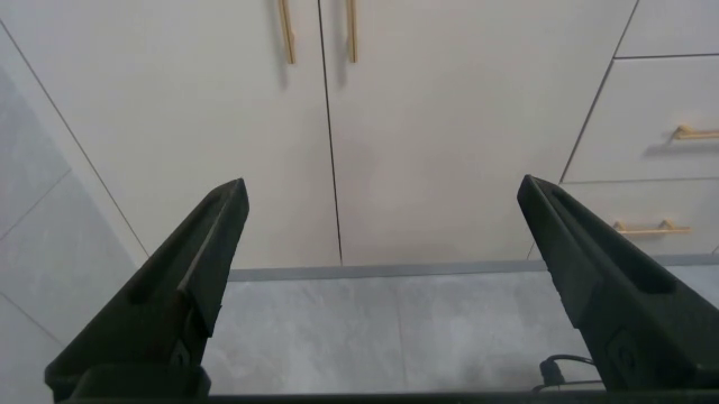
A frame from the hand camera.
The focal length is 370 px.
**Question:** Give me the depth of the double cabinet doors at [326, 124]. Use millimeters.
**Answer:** 558 millimeters

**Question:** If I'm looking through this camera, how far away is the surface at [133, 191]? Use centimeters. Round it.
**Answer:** 64 centimeters

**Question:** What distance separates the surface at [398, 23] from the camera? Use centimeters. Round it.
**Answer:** 47 centimeters

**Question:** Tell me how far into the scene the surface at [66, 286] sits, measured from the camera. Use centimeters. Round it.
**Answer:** 59 centimeters

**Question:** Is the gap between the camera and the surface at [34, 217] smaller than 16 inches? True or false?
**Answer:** false

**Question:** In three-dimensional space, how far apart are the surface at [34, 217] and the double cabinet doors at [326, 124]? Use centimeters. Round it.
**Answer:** 46 centimeters

